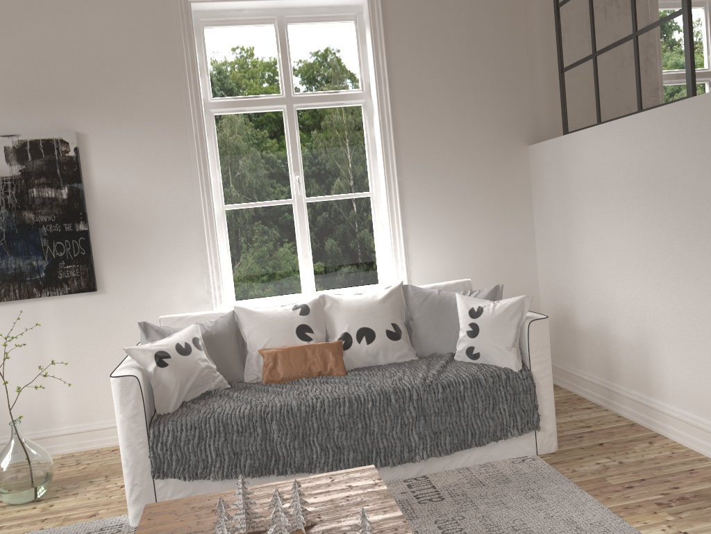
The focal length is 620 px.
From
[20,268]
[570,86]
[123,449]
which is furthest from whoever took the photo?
[570,86]

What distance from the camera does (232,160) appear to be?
385 cm

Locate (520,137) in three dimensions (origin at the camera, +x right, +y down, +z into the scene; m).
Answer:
(1.07, -0.84, 3.98)

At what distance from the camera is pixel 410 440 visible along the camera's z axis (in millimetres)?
2699

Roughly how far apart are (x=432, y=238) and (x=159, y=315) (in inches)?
68.1

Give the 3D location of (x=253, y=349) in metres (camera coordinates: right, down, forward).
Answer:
(-0.50, 0.40, 3.02)

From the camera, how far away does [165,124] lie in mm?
3567

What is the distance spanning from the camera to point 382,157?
3.85 m

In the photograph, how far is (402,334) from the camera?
3123 millimetres

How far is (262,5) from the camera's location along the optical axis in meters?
3.74

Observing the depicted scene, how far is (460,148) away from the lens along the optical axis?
3.91 meters

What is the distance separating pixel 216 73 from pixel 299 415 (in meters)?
2.26

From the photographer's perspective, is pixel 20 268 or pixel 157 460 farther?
pixel 20 268

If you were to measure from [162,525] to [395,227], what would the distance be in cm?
241

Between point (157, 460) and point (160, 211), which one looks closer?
point (157, 460)

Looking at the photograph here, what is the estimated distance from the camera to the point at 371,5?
378cm

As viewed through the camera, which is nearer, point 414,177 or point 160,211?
point 160,211

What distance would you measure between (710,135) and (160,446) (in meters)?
2.55

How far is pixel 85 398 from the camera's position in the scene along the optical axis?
3566mm

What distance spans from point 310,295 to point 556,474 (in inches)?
74.3

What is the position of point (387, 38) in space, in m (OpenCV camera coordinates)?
(0.19, -1.40, 3.78)

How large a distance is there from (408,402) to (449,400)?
0.19 m

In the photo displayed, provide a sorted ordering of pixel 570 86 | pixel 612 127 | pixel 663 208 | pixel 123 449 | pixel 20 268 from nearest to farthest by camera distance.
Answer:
pixel 123 449 < pixel 663 208 < pixel 612 127 < pixel 20 268 < pixel 570 86
